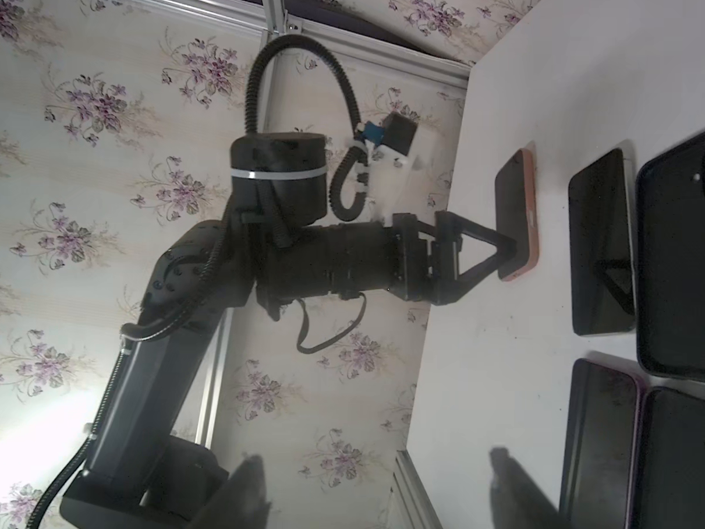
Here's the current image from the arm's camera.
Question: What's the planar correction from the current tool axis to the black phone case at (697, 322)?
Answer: Move 209 mm right and 62 mm down.

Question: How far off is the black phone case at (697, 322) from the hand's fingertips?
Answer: About 263 mm straight-line.

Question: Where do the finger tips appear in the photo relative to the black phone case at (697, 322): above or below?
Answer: The finger tips appear below the black phone case at (697, 322) in the photo.

